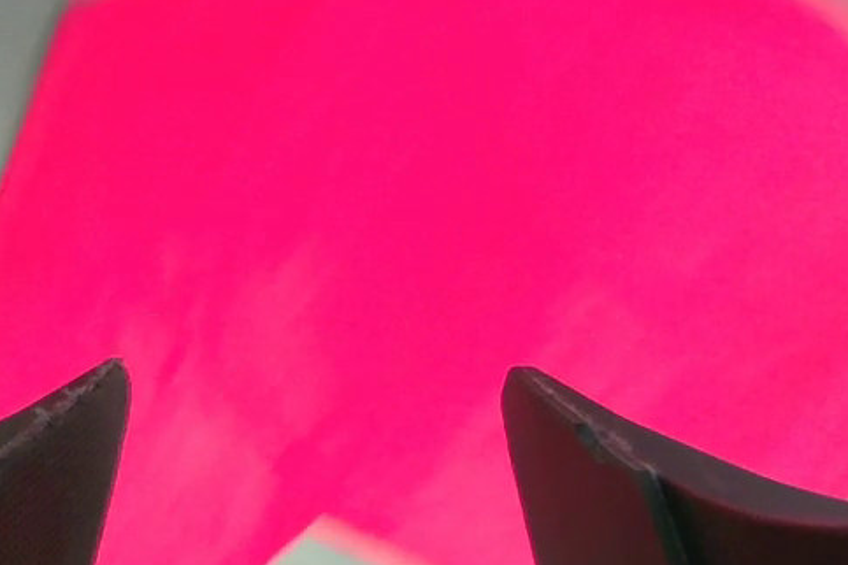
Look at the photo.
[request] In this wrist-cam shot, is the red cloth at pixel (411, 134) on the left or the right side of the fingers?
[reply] Right.
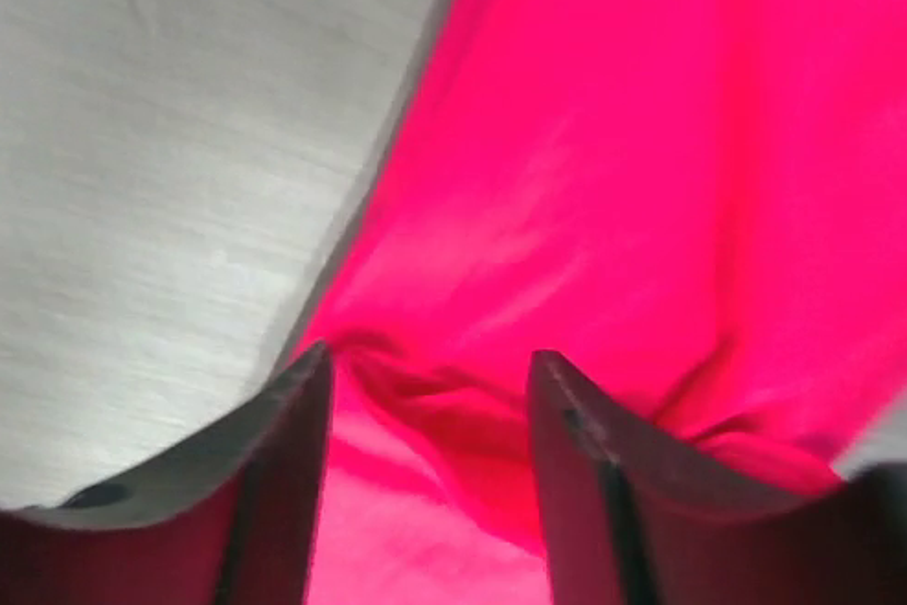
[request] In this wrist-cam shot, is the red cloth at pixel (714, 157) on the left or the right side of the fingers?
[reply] Right.
